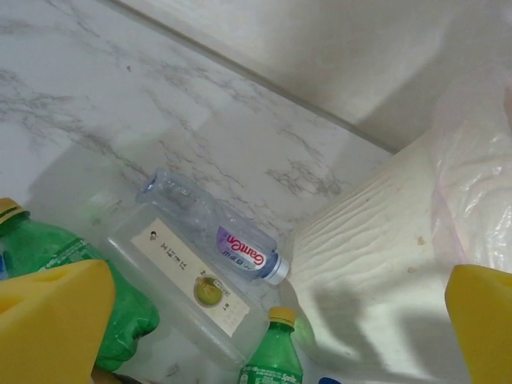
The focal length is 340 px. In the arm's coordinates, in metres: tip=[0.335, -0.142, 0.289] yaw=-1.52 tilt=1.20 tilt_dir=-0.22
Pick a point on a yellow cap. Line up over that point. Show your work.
Yellow cap: pixel (283, 315)
Where the gripper would land: (106, 352)
Error right in the picture ~ 0.165 m
Error up in the picture ~ 0.049 m
Picture right, in the arm's axes = (cos(yaw), sin(yaw)) = (cos(-1.52), sin(-1.52)) = (0.051, -0.999)
Picture up, in the arm's axes = (-sin(yaw), cos(yaw)) = (0.999, 0.051)
Move = error right * picture right + error up * picture up = 0.165 * (0.051, -0.999) + 0.049 * (0.999, 0.051) = (0.057, -0.162) m
Goal = tip + move = (0.335, -0.142) + (0.057, -0.162) = (0.392, -0.304) m
Distance to move = sqrt(0.057**2 + (-0.162)**2) = 0.172 m
Lined up already (within 0.02 m)? 0.172 >= 0.02, so no
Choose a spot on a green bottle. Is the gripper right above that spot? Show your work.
Green bottle: pixel (274, 364)
Where the gripper would land: (106, 352)
Error right in the picture ~ 0.146 m
Error up in the picture ~ 0.001 m
Picture right, in the arm's axes = (cos(yaw), sin(yaw)) = (cos(-1.52), sin(-1.52)) = (0.051, -0.999)
Picture up, in the arm's axes = (-sin(yaw), cos(yaw)) = (0.999, 0.051)
Move = error right * picture right + error up * picture up = 0.146 * (0.051, -0.999) + 0.001 * (0.999, 0.051) = (0.008, -0.146) m
Goal = tip + move = (0.335, -0.142) + (0.008, -0.146) = (0.343, -0.288) m
Distance to move = sqrt(0.008**2 + (-0.146)**2) = 0.146 m
Lined up (within 0.02 m)? 0.146 >= 0.02, so no
